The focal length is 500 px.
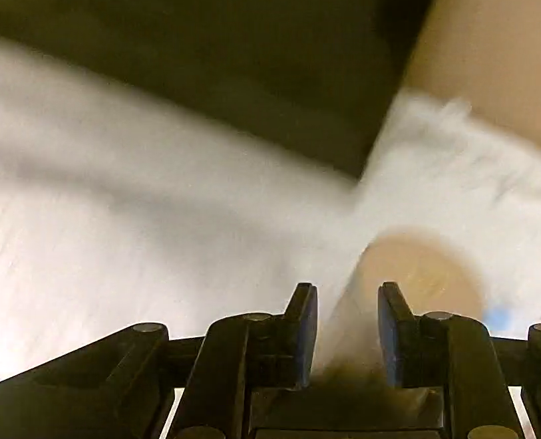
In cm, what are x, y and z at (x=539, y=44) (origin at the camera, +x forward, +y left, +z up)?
(32.6, -20.4, 13.4)

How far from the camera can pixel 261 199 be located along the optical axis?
0.347m

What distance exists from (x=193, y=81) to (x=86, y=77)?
0.293 feet

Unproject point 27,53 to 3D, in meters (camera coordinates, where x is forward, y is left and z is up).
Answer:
(0.339, 0.192, 0.122)

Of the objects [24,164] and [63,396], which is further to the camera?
[24,164]

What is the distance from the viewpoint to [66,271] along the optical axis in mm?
258

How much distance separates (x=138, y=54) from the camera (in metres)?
0.314

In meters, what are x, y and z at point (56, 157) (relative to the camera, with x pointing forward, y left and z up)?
(0.318, 0.148, 0.040)

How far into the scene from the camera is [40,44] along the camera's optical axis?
333 millimetres

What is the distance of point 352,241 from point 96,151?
0.190 meters

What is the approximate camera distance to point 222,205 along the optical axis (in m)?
0.343

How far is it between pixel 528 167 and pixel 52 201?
34.2cm

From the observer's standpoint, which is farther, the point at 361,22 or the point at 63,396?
the point at 361,22

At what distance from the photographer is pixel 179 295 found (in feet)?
0.912

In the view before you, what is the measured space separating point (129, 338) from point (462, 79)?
350 mm

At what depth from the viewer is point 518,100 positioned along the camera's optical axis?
357mm

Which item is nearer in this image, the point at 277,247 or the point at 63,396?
the point at 63,396

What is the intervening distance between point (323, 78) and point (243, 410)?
236 millimetres

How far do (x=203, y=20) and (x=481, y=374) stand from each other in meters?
0.269

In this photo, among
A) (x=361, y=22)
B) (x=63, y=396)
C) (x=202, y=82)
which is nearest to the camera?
(x=63, y=396)

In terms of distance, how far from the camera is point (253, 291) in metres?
0.311

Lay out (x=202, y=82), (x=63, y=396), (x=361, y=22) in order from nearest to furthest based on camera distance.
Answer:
(x=63, y=396)
(x=361, y=22)
(x=202, y=82)

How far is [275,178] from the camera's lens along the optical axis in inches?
13.65
